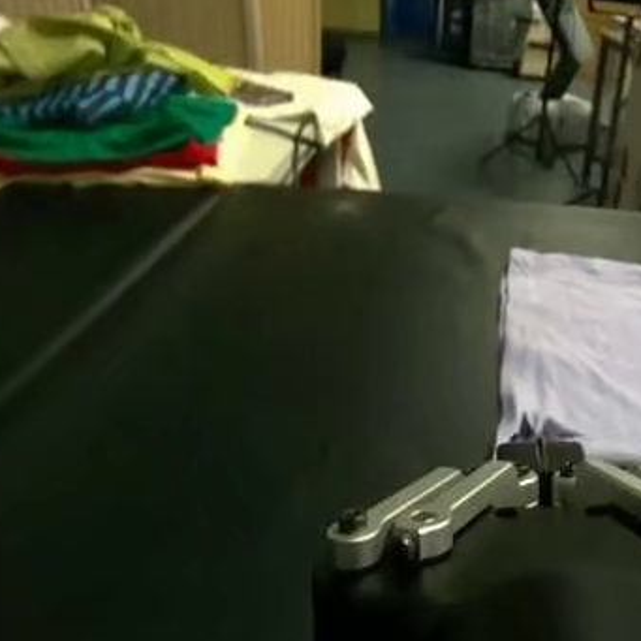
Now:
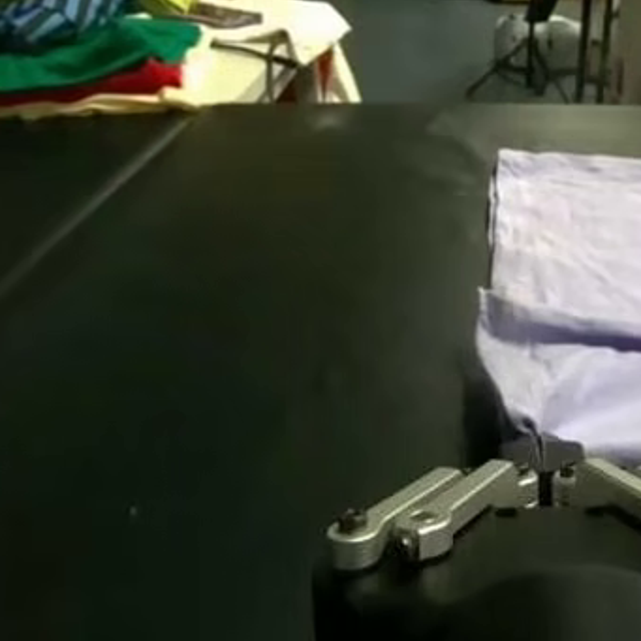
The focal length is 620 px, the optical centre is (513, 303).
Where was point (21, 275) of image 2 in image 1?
[66, 340]
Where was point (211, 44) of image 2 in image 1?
[245, 121]
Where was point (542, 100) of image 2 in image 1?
[549, 179]
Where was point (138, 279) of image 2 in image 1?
[167, 351]
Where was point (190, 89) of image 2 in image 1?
[224, 166]
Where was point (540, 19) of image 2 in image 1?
[553, 96]
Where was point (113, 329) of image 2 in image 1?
[144, 398]
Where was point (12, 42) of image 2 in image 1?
[74, 120]
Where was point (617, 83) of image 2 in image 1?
[621, 167]
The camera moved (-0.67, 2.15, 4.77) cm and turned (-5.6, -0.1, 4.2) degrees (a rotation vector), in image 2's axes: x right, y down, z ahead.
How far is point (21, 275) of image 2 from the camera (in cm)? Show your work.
In image 1: (66, 340)
Lens distortion: small
Without the rotation = (66, 340) rotated by (5.6, 0.1, -4.2) degrees = (71, 312)
Shift in x = 71 − 21 = 50 px
Pixels from centre = 71 − 513 = -442 px
Depth = (focal length × move right − pixels from centre × move ahead) / shift = (620 × (-0.67) − (-442) × 4.77) / 50 = (-415.4 − (-2108.34)) / 50 = 1692.94 / 50 = 33.9 cm
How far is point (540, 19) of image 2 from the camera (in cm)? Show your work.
In image 1: (553, 96)
Lens distortion: small
Without the rotation = (553, 96) rotated by (5.6, 0.1, -4.2) degrees = (538, 24)
Shift in y = 24 − 19 = 5 px, too small to triangulate
Depth by eye ≈ 367.4 cm
